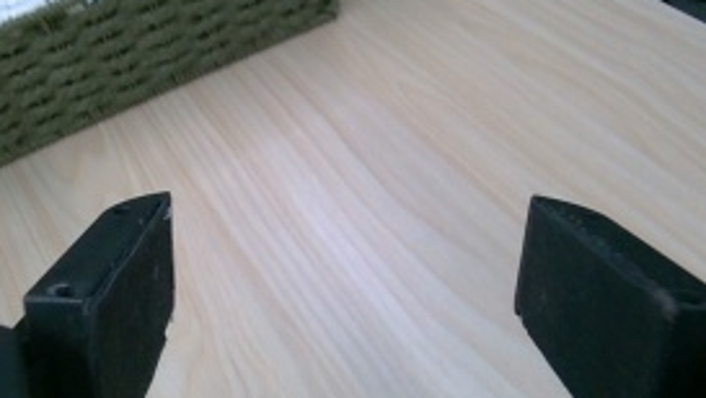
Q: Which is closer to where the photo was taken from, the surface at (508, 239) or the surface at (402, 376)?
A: surface at (402, 376)
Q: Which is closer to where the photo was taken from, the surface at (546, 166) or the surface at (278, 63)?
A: surface at (546, 166)
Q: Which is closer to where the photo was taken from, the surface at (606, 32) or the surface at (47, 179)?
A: surface at (47, 179)
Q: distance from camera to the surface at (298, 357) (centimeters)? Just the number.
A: 22.8
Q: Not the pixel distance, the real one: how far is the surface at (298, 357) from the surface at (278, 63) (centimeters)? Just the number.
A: 18.5
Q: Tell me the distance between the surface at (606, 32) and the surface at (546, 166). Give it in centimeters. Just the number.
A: 12.2
